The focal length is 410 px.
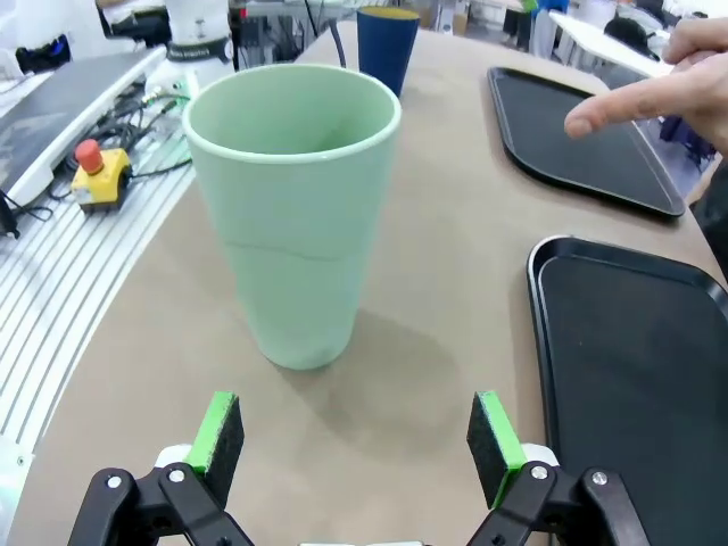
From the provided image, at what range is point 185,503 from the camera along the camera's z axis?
2.92 inches

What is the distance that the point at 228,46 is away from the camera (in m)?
0.643

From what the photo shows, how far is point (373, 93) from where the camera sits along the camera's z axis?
171mm

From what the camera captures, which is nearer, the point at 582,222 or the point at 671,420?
the point at 671,420

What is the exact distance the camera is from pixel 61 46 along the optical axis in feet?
5.354

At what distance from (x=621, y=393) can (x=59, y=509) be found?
1.284ft

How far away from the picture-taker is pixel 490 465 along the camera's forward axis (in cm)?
10.5

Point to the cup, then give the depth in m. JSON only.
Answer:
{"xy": [294, 217], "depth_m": 0.144}

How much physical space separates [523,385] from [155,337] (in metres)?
0.260

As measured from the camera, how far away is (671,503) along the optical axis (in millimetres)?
193

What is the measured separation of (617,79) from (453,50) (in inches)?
50.00

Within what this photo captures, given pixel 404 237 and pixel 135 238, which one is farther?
pixel 135 238

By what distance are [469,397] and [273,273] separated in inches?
6.12

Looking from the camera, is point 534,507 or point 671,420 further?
point 671,420

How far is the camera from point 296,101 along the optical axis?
0.618 ft

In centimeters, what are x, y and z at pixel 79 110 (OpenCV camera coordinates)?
(-57.8, -34.5, 63.4)

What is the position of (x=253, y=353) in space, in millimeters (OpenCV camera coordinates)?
(-75, 48, 265)

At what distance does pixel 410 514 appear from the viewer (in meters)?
0.204
